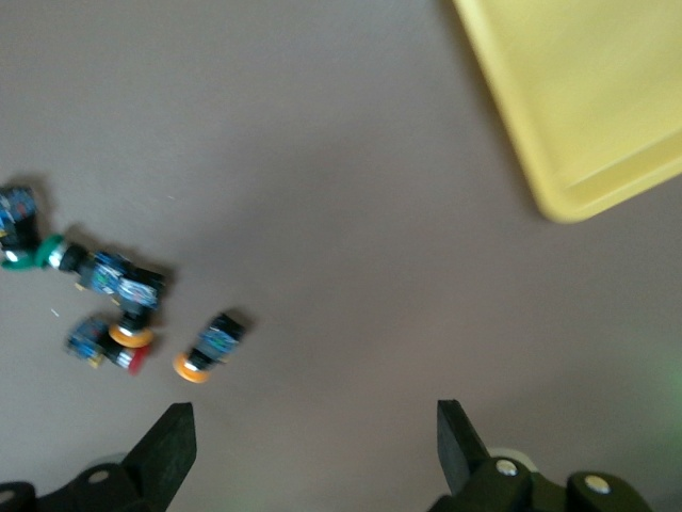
From the camera's viewpoint, the farther of point (x=247, y=416) and the orange-capped button @ (x=209, y=351) is point (x=247, y=416).
Going straight from the orange-capped button @ (x=209, y=351) to point (x=321, y=280) covers 15.1 cm.
Out of point (x=444, y=454) and point (x=321, y=280), closest to the camera is point (x=444, y=454).
